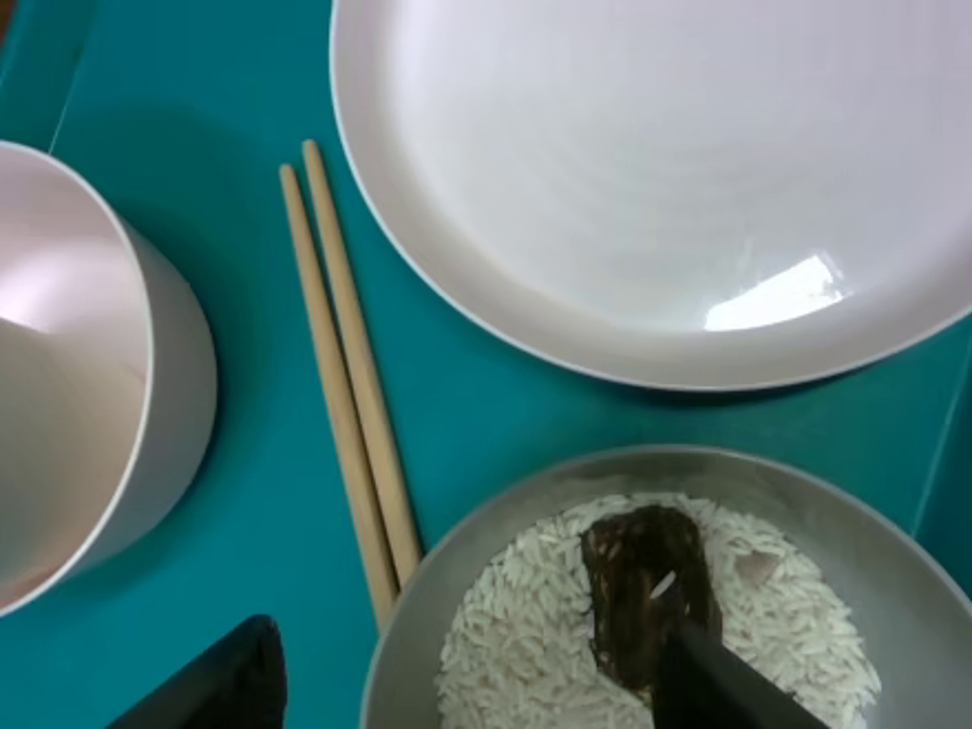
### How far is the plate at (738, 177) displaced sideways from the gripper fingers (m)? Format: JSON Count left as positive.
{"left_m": -0.069}

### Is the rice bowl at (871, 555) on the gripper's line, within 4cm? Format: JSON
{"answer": false}

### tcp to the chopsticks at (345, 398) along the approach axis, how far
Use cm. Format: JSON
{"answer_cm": 10.7}

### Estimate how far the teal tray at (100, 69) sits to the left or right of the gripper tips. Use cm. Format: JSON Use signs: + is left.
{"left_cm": 12.1}

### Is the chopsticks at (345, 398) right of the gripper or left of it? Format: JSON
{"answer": "left"}

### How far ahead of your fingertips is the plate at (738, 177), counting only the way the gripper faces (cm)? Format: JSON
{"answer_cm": 11.7}

